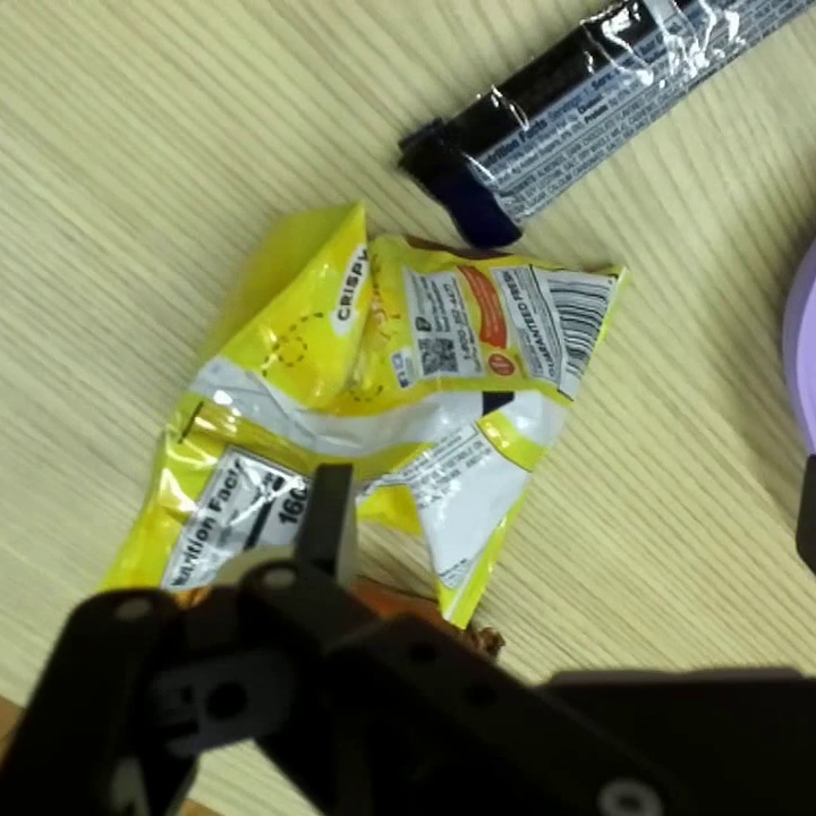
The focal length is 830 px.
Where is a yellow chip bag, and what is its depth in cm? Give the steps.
Location: (398, 355)
Edge pixels: (203, 365), (522, 490)
Apparent span = sqrt((522 - 203)^2 + (490 - 365)^2) = 343 px
Real span ≈ 10.3 cm
Depth = focal length * real span / apparent span = 830 * 10.3 / 343 = 24.9 cm
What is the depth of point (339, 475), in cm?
14.9
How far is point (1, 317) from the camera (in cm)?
25.6
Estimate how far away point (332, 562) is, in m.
0.13
